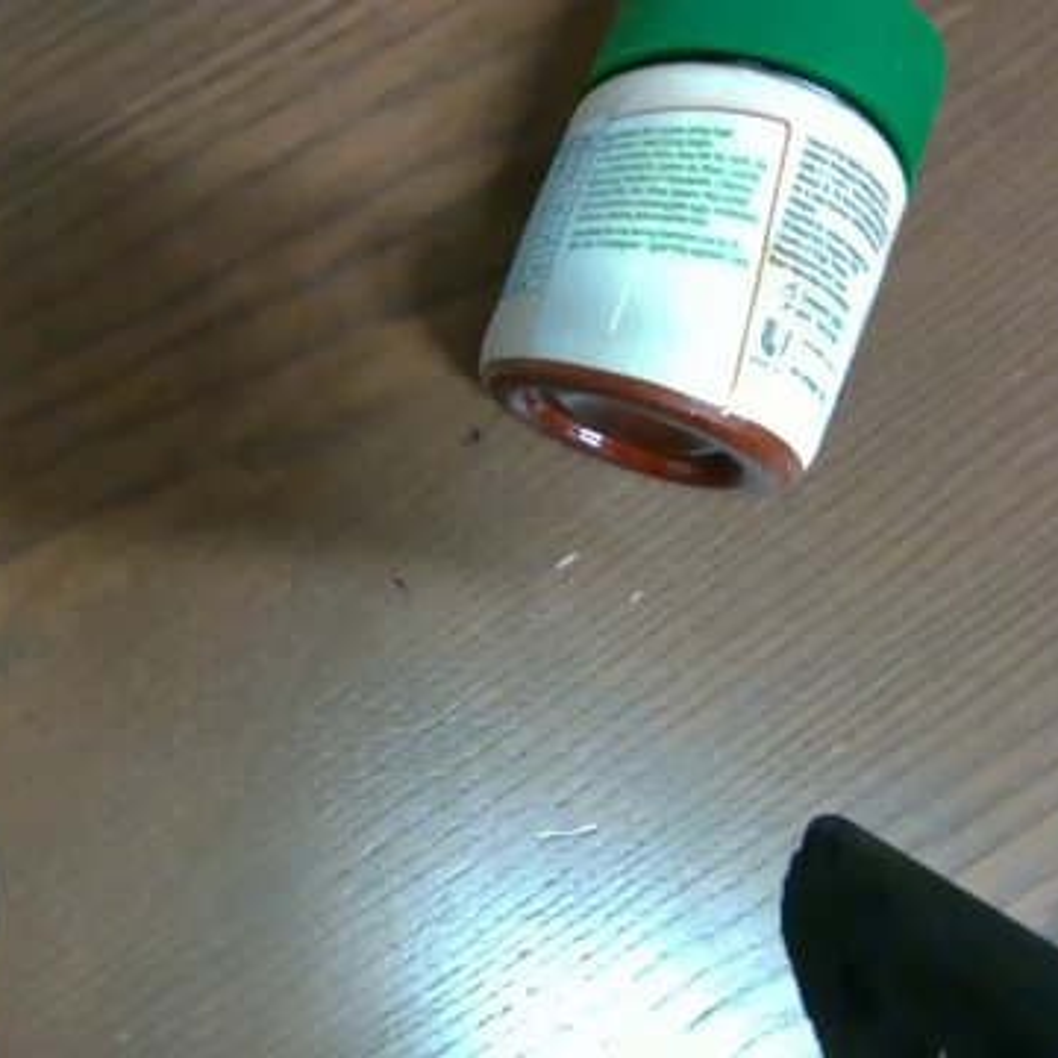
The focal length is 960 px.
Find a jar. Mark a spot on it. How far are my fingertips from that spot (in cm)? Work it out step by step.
Where the fingertips would meet: at (382, 868), depth ~ 9.5 cm
Jar: at (700, 254), depth ~ 15.2 cm
Forward = object depth - fingertip depth = 15.2 - 9.5 = 5.7 cm
Right of the fingertips ~ 5.0 cm
Down from the fingertips ~ -7.8 cm
Straight-line distance = sqrt(forward**2 + right**2 + down**2) = sqrt(5.7**2 + 5.0**2 + (-7.8)**2) = 10.9 cm
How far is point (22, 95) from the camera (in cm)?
21.9
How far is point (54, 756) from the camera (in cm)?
21.0
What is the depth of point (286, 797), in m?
0.212
